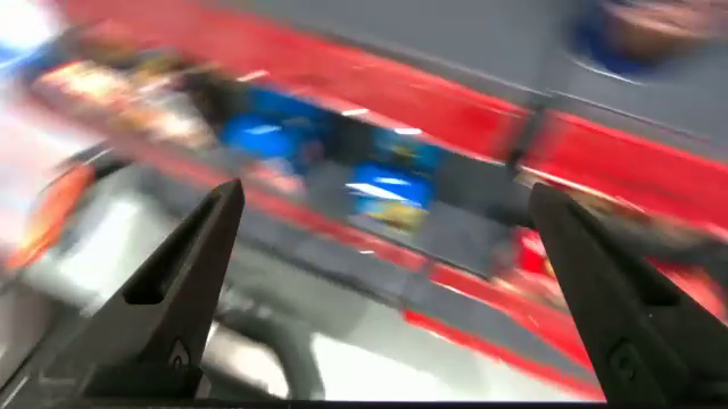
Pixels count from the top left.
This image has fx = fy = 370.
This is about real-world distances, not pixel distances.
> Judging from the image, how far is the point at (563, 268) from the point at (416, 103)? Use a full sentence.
The distance from the point at (563, 268) to the point at (416, 103) is 15.2 cm.
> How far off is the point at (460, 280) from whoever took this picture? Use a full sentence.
From the viewpoint of this photo, the point at (460, 280) is 58.9 cm away.
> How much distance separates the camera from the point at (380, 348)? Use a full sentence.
The camera sees the point at (380, 348) at a depth of 103.3 cm.
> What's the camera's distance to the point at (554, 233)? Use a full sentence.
The distance between the lens and the point at (554, 233) is 10.8 cm.
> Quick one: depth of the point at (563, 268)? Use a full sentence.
Seen from the camera, the point at (563, 268) lies at a depth of 10.3 cm.
